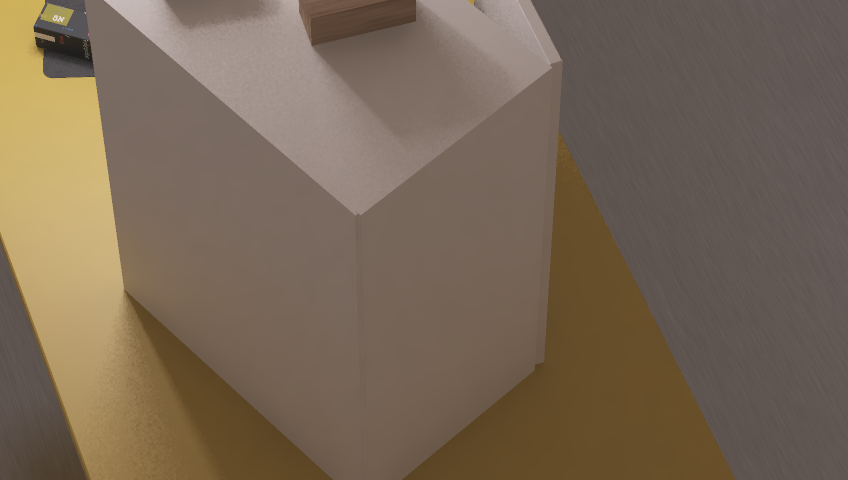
The camera sees the box near (63, 31) at a depth of 3.76 metres.
Comparing pixel (196, 447) with pixel (567, 65), the object at greater depth is pixel (567, 65).
Pixel (398, 72) lies at roughly 3.07 metres from the camera.
The camera depth at pixel (216, 253) is 3.30 metres.
Pixel (263, 225) has a depth from the camera of 3.15 metres.
The real-world distance between the box near (63, 31) and pixel (524, 141) is approximately 0.84 metres.
